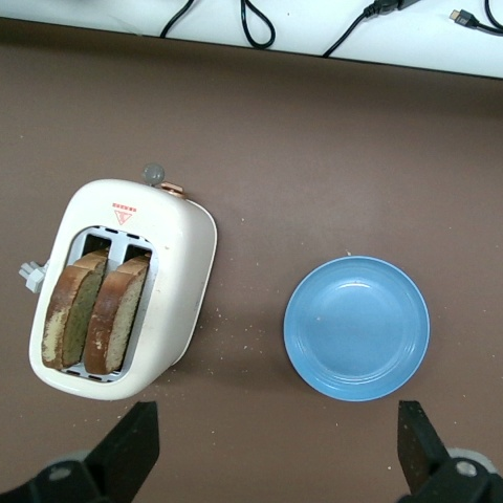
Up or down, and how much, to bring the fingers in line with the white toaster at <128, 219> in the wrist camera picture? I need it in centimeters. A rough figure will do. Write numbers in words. Eight centimetres up
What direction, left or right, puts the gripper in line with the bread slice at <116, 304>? Left
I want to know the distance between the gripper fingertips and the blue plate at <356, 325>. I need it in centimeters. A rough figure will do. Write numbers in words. Forty-one centimetres
